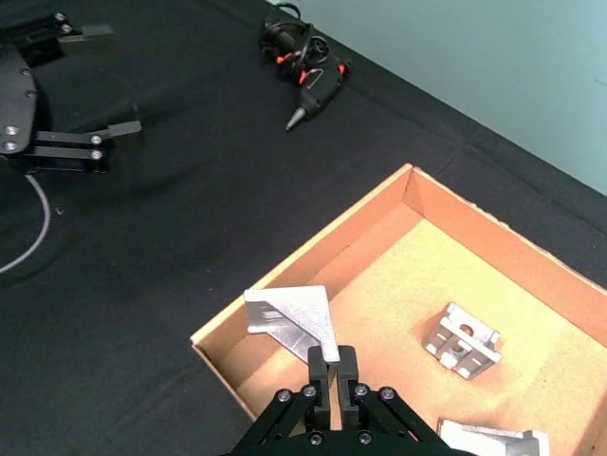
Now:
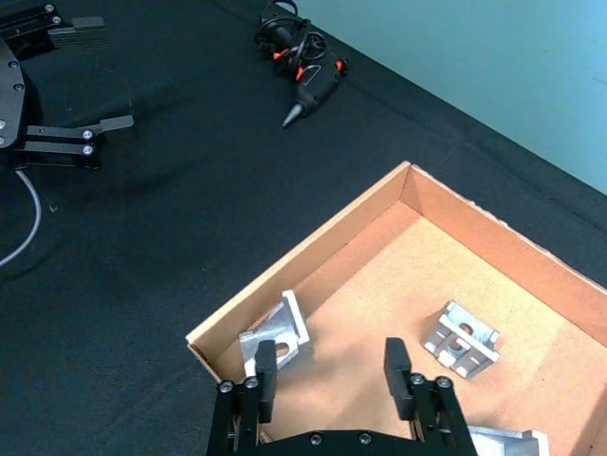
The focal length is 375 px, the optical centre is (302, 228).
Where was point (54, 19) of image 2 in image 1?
[64, 27]
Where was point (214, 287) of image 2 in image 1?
[219, 288]
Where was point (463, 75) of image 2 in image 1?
[465, 78]
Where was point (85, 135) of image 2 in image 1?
[94, 140]
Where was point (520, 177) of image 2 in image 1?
[521, 179]
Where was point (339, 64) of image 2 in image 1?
[341, 67]
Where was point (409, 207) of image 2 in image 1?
[411, 209]
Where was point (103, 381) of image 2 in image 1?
[109, 381]
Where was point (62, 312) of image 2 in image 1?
[68, 312]
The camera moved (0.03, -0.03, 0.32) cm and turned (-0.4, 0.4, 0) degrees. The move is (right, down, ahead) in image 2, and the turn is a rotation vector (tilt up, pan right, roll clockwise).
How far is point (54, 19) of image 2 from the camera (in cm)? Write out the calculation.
Same point in image 1: (64, 27)
Lens distortion: small
Without the rotation = (64, 27) rotated by (0.4, -0.4, 0) degrees = (59, 23)
Shift in x = 59 - 54 = 5 px, too small to triangulate
Estimated depth: about 23.3 cm
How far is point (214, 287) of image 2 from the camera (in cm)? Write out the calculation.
Same point in image 1: (219, 288)
Lens distortion: small
Without the rotation = (219, 288) rotated by (0.4, -0.4, 0) degrees = (216, 285)
Shift in x = 216 - 214 = 2 px, too small to triangulate
Estimated depth: about 26.4 cm
